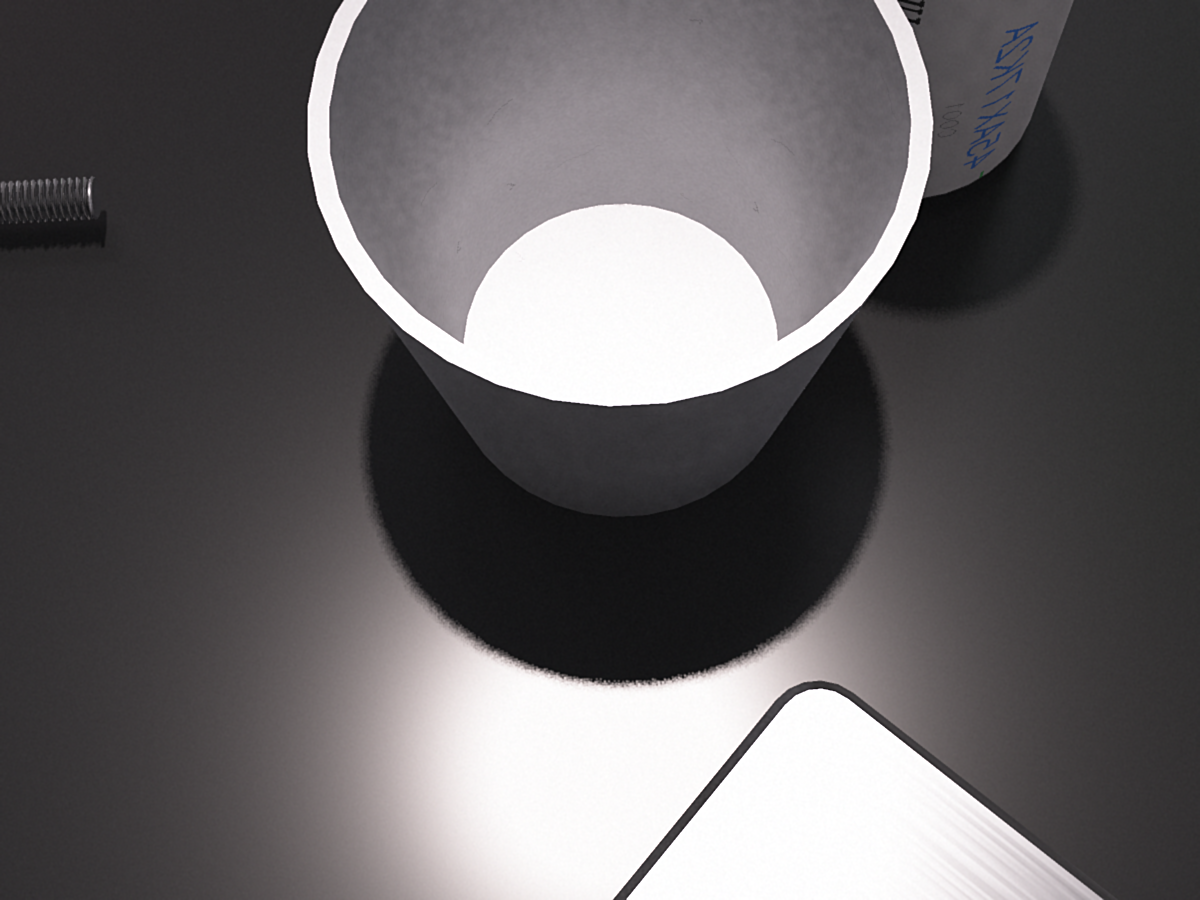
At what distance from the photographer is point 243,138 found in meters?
0.40

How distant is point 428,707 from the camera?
0.36 meters

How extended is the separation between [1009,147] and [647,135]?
0.07 metres

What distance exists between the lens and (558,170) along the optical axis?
1.236ft

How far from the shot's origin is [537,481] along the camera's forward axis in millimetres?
356

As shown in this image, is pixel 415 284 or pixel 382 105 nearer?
pixel 382 105

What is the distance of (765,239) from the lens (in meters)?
0.37

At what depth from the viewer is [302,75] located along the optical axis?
1.325 feet

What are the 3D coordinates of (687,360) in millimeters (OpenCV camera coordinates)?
(16, -16, 378)

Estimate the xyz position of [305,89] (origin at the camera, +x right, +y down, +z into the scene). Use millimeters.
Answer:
(-56, -69, 403)

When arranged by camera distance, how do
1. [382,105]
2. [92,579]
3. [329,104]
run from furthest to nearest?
1. [92,579]
2. [382,105]
3. [329,104]

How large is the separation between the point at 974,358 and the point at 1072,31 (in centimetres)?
7.1

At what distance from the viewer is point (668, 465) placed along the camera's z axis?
1.086ft

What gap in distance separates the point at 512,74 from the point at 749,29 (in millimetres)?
40

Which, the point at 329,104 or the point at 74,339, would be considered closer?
the point at 329,104

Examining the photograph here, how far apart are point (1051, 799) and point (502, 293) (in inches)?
5.14

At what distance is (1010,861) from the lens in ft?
1.11
